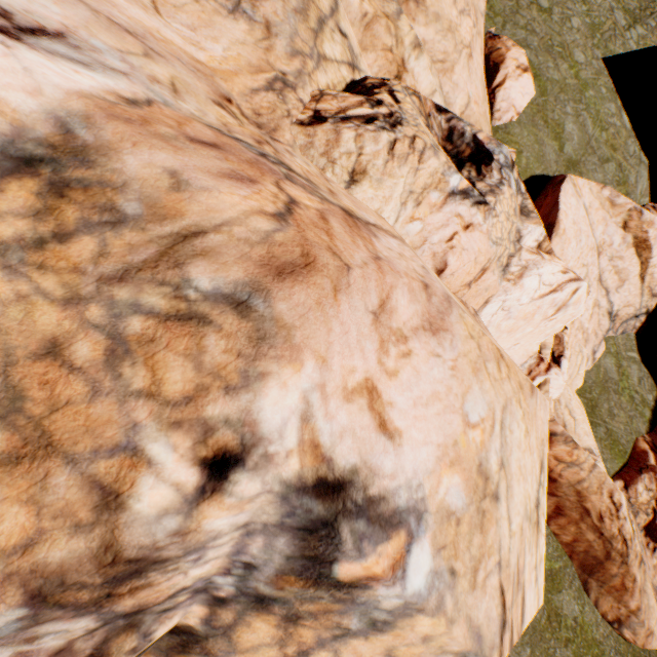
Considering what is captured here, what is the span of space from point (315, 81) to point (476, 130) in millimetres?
3732

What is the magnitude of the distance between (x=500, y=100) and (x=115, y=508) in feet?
54.2

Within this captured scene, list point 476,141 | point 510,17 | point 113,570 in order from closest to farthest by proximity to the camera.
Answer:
point 113,570, point 476,141, point 510,17

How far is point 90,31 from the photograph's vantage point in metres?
3.53

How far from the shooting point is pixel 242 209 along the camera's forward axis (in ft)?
8.03

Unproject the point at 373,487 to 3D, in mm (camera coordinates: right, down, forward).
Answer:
(327, 1162, 2406)

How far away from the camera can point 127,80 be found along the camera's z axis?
10.9ft

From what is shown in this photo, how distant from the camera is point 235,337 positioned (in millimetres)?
2100

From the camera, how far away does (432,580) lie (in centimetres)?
254

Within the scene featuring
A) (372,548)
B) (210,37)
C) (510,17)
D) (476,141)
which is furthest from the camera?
(510,17)

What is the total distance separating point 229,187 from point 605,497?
44.8 ft

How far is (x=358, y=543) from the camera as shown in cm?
220

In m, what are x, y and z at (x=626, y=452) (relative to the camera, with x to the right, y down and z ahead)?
(11.64, 4.83, 12.82)

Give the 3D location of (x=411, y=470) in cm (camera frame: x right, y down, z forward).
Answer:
(68, 117, 271)

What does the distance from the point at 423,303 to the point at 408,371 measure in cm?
85

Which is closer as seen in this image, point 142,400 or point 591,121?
point 142,400

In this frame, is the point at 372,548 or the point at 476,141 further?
the point at 476,141

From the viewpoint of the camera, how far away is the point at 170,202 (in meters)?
2.35

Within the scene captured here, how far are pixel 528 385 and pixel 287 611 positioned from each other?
421cm

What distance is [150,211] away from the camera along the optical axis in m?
2.29

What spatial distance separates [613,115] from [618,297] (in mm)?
8785

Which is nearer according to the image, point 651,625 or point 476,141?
point 476,141

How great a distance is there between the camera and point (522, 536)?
3.72 meters
